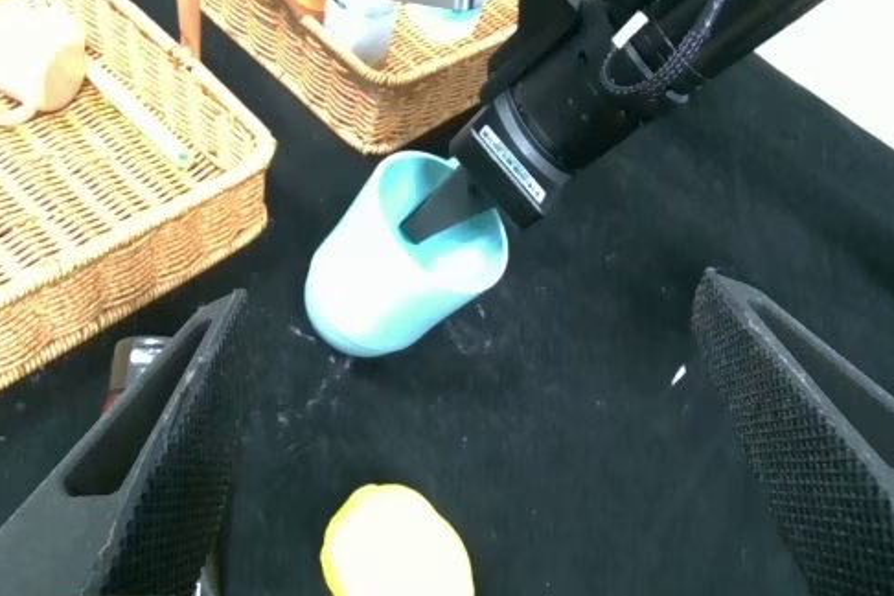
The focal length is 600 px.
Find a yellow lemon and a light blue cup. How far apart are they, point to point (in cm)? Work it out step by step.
Yellow lemon: at (394, 560), depth ≈ 25.7 cm
Light blue cup: at (390, 284), depth ≈ 27.6 cm
Gap across the image ≈ 12.1 cm
Depth gap = 27.6 - 25.7 = 1.9 cm
Distance = sqrt(gap across the image^2 + depth gap^2) = sqrt(12.1^2 + 1.9^2) = 12.2 cm
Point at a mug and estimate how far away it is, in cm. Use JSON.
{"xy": [30, 39], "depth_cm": 35.0}
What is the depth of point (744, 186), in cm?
55.6
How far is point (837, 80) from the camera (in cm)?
67.9
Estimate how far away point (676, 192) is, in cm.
52.9
